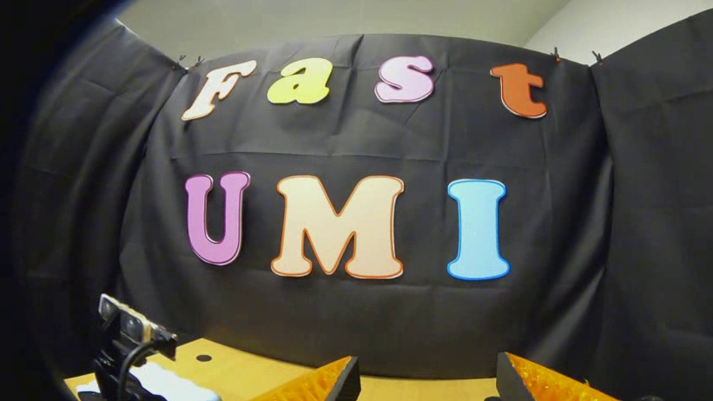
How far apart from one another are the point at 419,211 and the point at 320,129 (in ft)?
1.430

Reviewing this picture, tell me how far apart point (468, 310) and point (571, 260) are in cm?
39.4

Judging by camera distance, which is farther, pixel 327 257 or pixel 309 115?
pixel 309 115

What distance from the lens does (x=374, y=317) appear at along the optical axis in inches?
28.09

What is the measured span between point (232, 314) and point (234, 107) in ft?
2.721

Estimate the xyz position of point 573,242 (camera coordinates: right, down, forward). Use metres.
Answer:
(0.681, 0.136, 0.675)

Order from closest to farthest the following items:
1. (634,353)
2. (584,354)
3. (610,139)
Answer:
(634,353), (584,354), (610,139)

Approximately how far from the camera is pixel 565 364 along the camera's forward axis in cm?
57.8

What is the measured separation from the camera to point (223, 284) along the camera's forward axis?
79.0 centimetres

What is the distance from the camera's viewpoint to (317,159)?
2.768ft

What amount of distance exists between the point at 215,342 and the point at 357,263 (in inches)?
25.36

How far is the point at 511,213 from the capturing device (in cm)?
72.8

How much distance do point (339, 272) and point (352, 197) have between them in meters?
0.247

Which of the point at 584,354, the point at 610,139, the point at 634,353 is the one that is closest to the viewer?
the point at 634,353

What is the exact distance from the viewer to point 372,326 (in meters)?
0.708

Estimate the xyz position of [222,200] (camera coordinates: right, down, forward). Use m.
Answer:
(-0.449, -0.013, 0.850)

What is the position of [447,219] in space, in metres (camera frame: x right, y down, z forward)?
(0.259, 0.059, 0.758)

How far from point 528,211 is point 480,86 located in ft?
1.772

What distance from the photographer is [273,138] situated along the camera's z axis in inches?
34.85

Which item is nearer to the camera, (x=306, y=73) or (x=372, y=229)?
(x=372, y=229)

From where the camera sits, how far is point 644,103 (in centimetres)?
51.1

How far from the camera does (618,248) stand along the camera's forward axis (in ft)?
1.922

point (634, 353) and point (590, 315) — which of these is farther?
point (590, 315)
